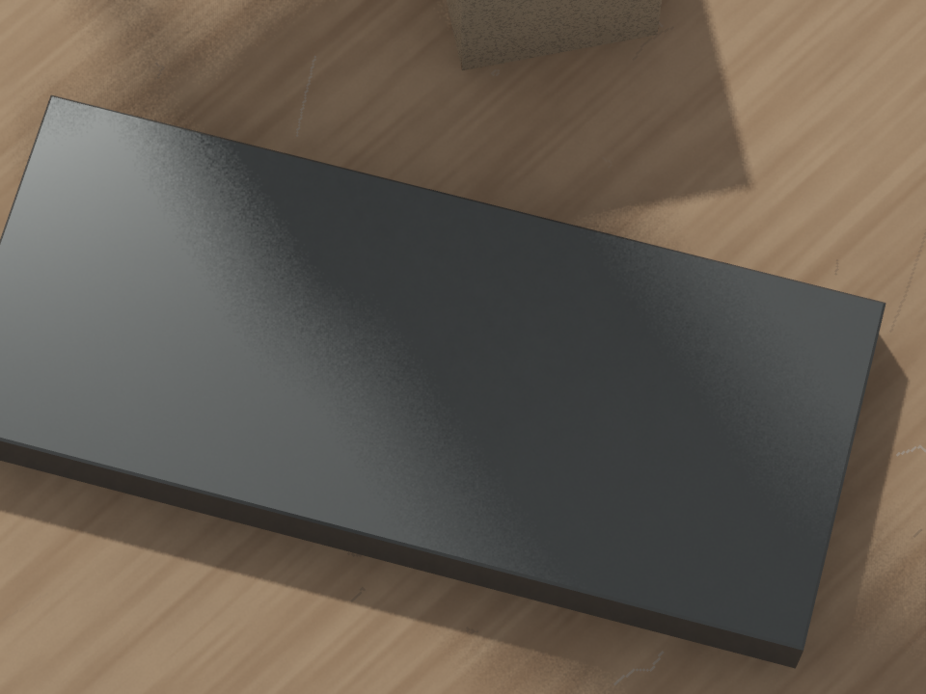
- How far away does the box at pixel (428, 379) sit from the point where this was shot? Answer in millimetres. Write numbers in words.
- eight hundred thirty-one millimetres
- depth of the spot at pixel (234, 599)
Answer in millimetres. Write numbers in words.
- eight hundred thirty-three millimetres
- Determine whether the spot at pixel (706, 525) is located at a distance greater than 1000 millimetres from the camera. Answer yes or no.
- no
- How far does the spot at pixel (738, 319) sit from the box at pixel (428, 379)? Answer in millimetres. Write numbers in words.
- ninety-one millimetres
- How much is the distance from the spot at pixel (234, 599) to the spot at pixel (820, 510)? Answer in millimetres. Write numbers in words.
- one hundred sixty-eight millimetres
